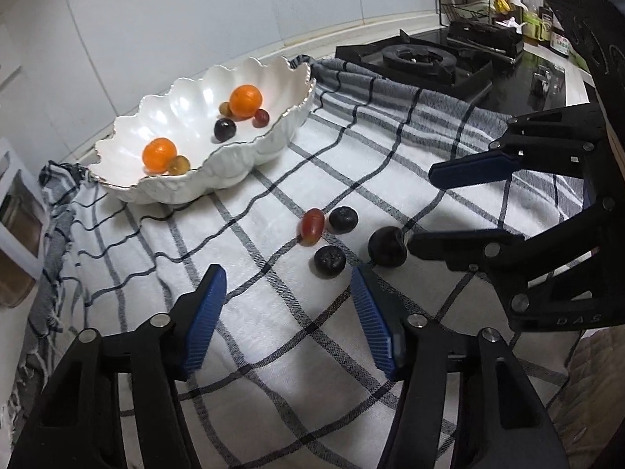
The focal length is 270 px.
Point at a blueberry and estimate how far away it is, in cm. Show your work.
Position in the image: (342, 218)
Endpoints: (332, 227), (355, 211)
Size in pixels = √((355 - 332)² + (227 - 211)²) = 28 px
Actual size ≈ 2.2 cm
Distance from the camera = focal length · actual size / size in pixels = 270 · 2.2 / 28 = 21.2 cm
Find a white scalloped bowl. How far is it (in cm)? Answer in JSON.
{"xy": [184, 115], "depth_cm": 37.5}
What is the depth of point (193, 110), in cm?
38.0
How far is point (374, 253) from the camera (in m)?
0.17
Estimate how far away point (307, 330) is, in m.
0.15
